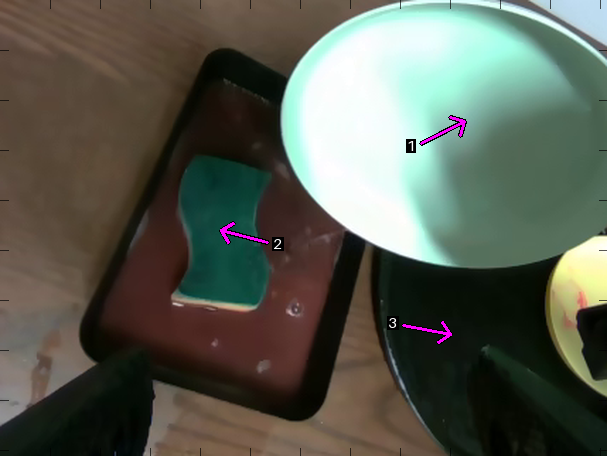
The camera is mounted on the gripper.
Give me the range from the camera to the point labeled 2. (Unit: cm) 36.7 cm
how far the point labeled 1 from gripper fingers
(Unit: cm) 18.9 cm
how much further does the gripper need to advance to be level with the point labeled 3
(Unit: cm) 28.8 cm
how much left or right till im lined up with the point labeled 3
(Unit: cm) right 13.9 cm
